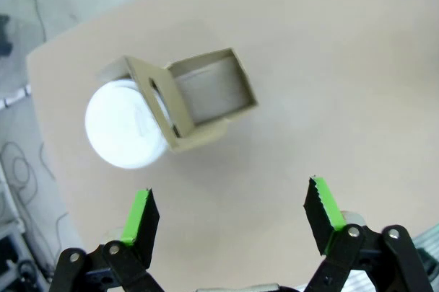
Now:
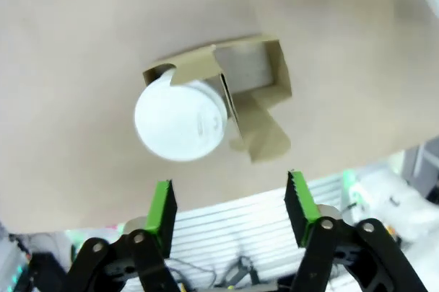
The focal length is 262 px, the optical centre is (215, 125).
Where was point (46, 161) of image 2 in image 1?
[207, 235]
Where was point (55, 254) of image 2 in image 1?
out of view
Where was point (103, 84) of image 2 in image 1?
[290, 150]
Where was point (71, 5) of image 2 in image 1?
[254, 68]
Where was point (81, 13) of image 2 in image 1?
[266, 77]
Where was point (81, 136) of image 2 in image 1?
[259, 205]
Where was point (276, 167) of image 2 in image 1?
[422, 211]
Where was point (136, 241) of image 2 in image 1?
on the gripper
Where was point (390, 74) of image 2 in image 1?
out of view
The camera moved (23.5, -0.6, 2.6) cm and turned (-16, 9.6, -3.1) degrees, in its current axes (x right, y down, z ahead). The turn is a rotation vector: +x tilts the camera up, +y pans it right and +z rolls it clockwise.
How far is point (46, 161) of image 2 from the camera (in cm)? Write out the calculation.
In image 1: (207, 235)
Lens distortion: too large to triangulate
Depth ≈ 43.6 cm
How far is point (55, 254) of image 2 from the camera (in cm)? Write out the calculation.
In image 1: out of view, so can't triangulate
Depth ≈ 163.8 cm
